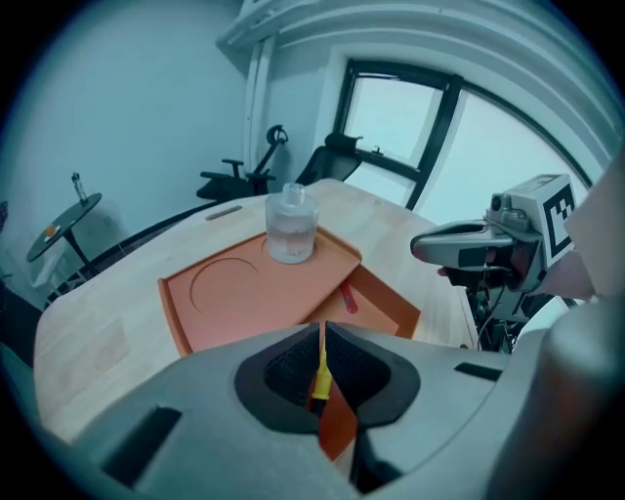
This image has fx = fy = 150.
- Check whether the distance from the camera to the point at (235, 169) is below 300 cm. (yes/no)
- yes
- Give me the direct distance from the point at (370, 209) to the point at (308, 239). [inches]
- 19.2 in
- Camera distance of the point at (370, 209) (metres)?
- 0.574 m
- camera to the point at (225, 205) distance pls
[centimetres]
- 41.7 cm
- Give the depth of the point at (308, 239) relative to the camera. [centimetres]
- 17.7 cm
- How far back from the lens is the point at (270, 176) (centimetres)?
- 109.0 cm
